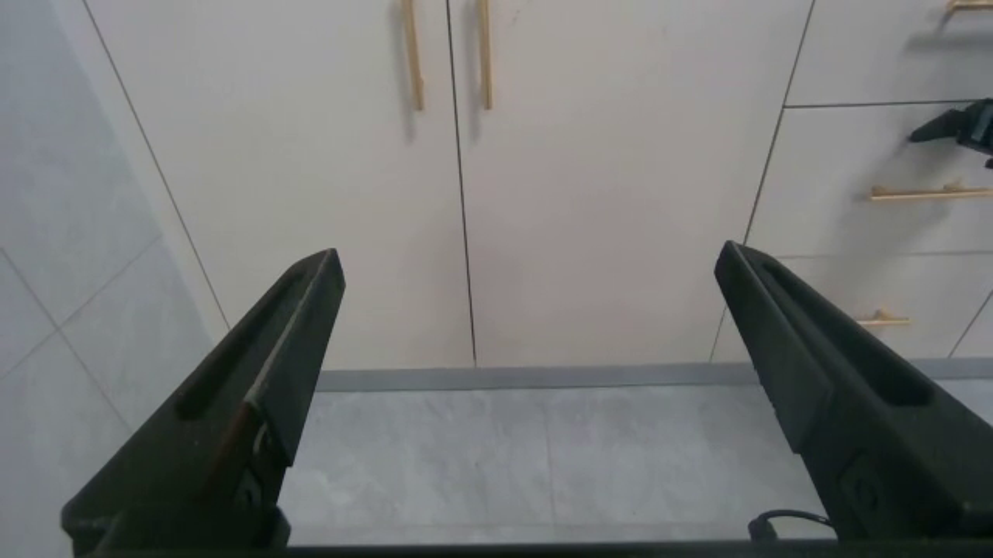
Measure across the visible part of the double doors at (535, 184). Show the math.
Real size ~ 81.5 cm
Opposite edges: (166, 184), (759, 184)
Size in the image = 759 - 166 = 593 px
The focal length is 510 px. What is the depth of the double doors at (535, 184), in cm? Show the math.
Depth = focal length * real size / size in the image = 510 * 81.5 / 593 = 70.1 cm
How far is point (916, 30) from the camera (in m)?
0.594
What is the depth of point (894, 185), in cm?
71.9
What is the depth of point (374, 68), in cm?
60.1
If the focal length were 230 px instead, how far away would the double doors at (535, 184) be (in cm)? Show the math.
Depth = focal length * real size / size in the image = 230 * 81.5 / 593 = 31.6 cm
